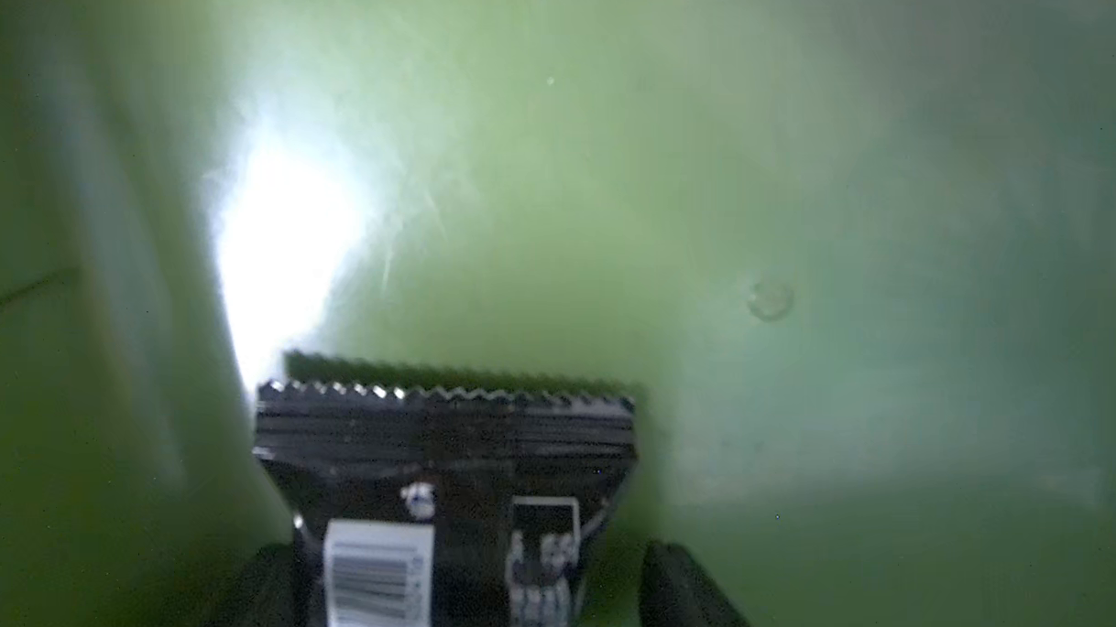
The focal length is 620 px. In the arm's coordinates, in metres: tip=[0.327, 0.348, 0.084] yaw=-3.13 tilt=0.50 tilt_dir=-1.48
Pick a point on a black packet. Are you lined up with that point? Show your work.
Black packet: at (439, 586)
Spot straight below the gripper: (470, 577)
Error right in the picture ≈ -0.004 m
Error up in the picture ≈ 0.005 m
Picture right, in the arm's axes = (cos(yaw), sin(yaw)) = (cos(-3.13), sin(-3.13)) = (-1.000, -0.012)
Picture up, in the arm's axes = (-sin(yaw), cos(yaw)) = (0.012, -1.000)
Move = error right * picture right + error up * picture up = -0.004 * (-1.000, -0.012) + 0.005 * (0.012, -1.000) = (0.004, -0.005) m
Goal = tip + move = (0.327, 0.348) + (0.004, -0.005) = (0.331, 0.343) m
Length of the move = sqrt(0.004^2 + (-0.005)^2) = 0.006 m
Lined up (within 0.02 m)? 0.006 < 0.02, so yes
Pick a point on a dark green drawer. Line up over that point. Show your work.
Dark green drawer: at (840, 156)
Spot straight below the gripper: (470, 577)
Error right in the picture ≈ 0.051 m
Error up in the picture ≈ 0.058 m
Picture right, in the arm's axes = (cos(yaw), sin(yaw)) = (cos(-3.13), sin(-3.13)) = (-1.000, -0.012)
Picture up, in the arm's axes = (-sin(yaw), cos(yaw)) = (0.012, -1.000)
Move = error right * picture right + error up * picture up = 0.051 * (-1.000, -0.012) + 0.058 * (0.012, -1.000) = (-0.050, -0.059) m
Goal = tip + move = (0.327, 0.348) + (-0.050, -0.059) = (0.277, 0.289) m
Length of the move = sqrt((-0.050)^2 + (-0.059)^2) = 0.077 m
Lined up already (within 0.02 m)? 0.077 >= 0.02, so no
